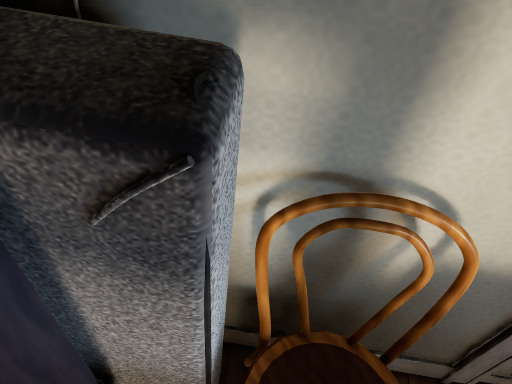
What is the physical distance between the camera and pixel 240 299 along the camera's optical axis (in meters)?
1.152

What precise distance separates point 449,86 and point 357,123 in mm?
142

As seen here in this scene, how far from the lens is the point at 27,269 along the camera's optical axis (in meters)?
0.542

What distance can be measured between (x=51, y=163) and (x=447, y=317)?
1071mm

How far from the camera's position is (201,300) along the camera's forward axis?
547 mm

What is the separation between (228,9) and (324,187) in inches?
14.71

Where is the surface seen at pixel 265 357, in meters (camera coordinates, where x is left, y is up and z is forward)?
(-0.022, -0.389, 0.910)

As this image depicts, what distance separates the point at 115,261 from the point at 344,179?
43.9cm

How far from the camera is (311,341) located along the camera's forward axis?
37.29 inches

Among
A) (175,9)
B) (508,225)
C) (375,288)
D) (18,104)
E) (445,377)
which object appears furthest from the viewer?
(445,377)

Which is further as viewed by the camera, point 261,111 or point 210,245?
point 261,111

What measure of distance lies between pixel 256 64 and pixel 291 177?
0.797 feet

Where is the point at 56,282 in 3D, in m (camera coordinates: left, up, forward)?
(0.288, -0.131, 0.559)

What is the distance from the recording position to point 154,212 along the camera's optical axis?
1.309 feet

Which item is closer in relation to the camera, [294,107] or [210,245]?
[210,245]

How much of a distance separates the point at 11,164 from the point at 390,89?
504 mm

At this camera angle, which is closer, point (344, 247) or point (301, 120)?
point (301, 120)

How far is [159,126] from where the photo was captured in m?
0.338

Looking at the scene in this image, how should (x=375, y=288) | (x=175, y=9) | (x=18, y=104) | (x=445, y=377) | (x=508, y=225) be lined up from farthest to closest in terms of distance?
(x=445, y=377) → (x=375, y=288) → (x=508, y=225) → (x=175, y=9) → (x=18, y=104)

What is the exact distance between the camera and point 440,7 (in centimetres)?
49.3

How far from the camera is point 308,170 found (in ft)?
2.398

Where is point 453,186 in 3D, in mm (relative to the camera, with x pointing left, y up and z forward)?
(-363, 10, 712)

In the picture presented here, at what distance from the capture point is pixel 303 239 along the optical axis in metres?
0.745
